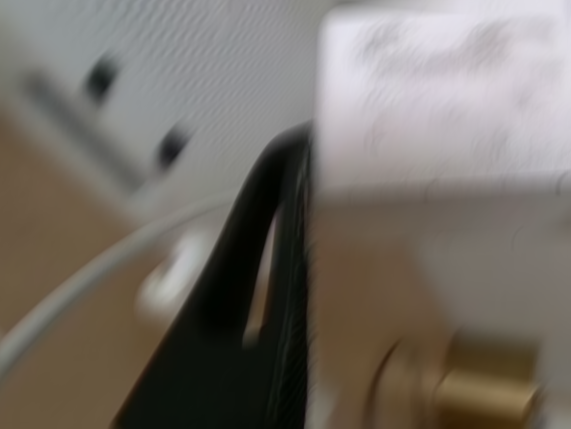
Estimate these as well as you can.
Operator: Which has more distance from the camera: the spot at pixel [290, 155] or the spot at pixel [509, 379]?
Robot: The spot at pixel [509, 379].
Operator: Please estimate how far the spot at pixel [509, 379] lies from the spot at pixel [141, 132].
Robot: 23.6 in.
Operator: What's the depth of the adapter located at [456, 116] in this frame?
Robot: 4.7 in.
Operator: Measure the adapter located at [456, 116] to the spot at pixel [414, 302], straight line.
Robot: 18.8 in.
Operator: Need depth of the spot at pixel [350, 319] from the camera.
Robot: 17.3 in.
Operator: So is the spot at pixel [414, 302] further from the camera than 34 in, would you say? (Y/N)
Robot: N.
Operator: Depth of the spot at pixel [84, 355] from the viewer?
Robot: 8.9 in.
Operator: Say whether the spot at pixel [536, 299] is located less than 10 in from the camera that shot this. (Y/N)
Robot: N.
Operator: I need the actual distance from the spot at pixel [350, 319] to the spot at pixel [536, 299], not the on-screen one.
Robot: 9.5 in.
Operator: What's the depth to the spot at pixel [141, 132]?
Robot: 7.9 in.
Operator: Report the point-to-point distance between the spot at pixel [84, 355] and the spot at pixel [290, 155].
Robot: 5.4 in.
